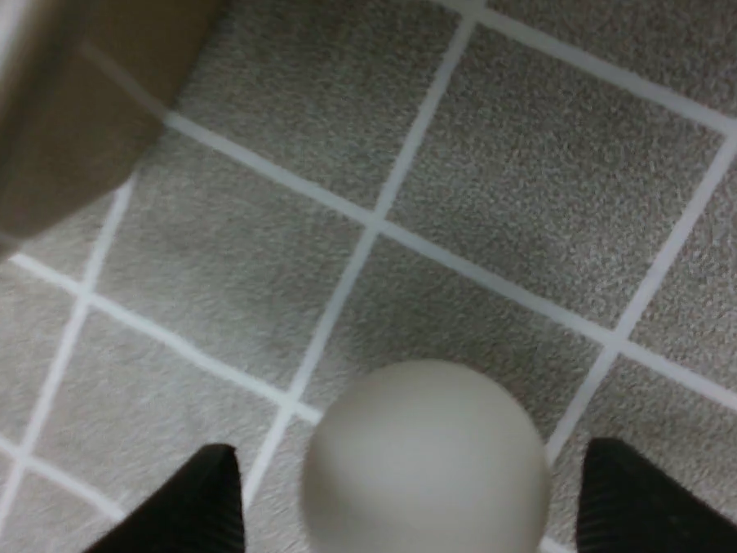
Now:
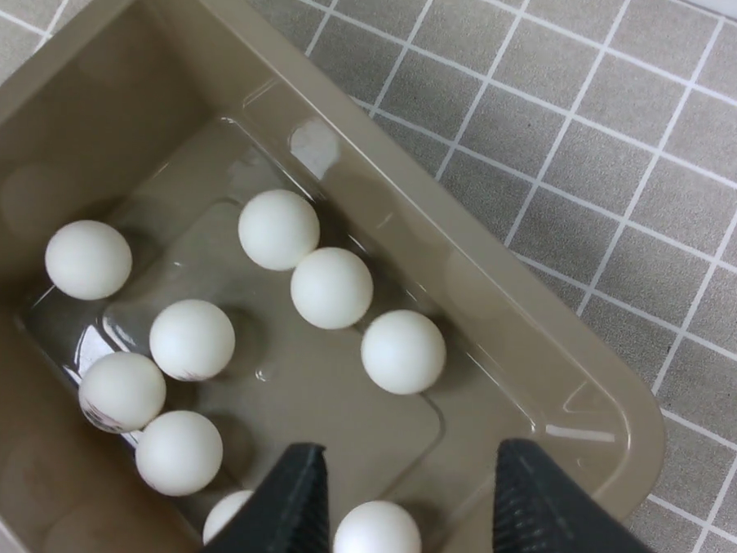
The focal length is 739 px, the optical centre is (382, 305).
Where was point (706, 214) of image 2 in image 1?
out of view
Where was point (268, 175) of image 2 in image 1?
out of view
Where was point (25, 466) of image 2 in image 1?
out of view
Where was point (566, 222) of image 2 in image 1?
out of view
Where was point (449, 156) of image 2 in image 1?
out of view
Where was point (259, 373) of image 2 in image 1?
out of view
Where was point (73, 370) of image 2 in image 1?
out of view
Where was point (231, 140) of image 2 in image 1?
out of view
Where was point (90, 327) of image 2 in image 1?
out of view
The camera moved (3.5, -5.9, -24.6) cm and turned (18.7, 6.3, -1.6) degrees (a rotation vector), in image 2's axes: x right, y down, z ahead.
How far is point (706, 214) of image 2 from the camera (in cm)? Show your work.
Same point in image 1: out of view, so can't triangulate
Depth by eye ≈ 37.6 cm
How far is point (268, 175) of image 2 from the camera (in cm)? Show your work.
Same point in image 1: out of view, so can't triangulate
Depth by eye ≈ 39.9 cm
